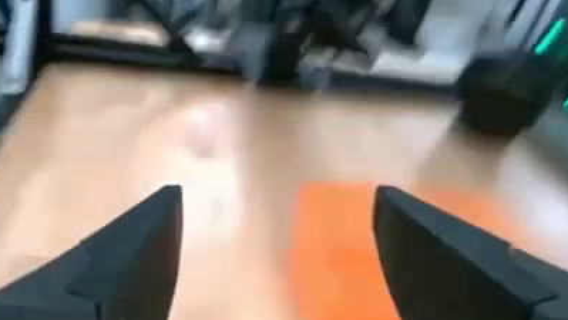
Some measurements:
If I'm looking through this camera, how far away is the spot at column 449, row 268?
7.9 cm

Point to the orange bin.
column 359, row 262

